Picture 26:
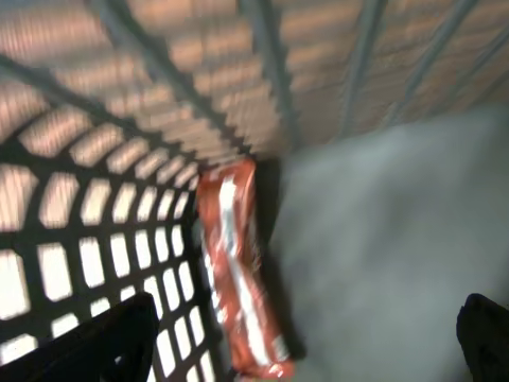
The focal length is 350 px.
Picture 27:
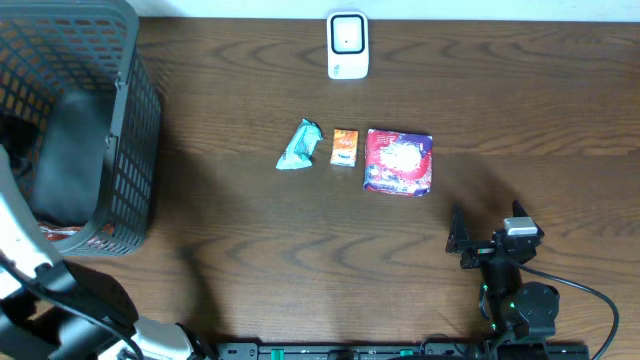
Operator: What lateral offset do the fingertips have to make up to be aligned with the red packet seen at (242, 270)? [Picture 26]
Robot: My estimate is 4.6 cm to the left.
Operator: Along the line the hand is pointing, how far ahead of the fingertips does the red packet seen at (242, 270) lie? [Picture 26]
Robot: About 13.1 cm along the axis.
